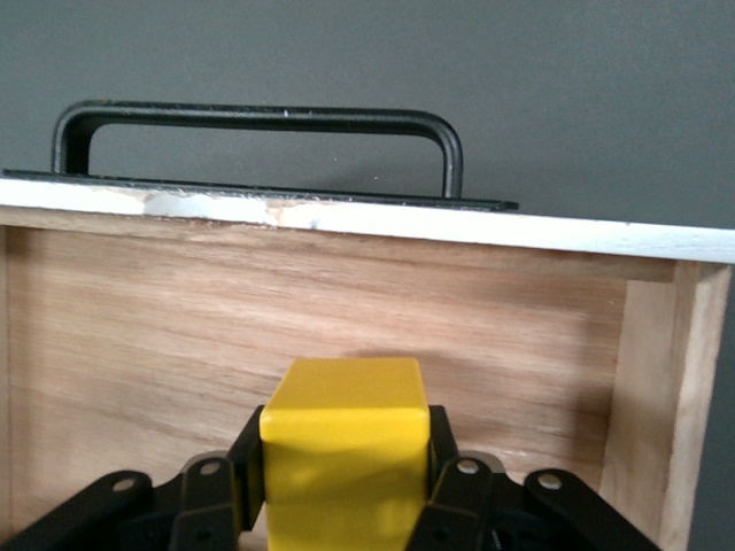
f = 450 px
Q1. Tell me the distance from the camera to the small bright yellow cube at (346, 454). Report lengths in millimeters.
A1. roughly 125 mm

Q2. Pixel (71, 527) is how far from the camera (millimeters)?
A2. roughly 92 mm

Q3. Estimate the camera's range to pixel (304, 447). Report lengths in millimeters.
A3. roughly 124 mm

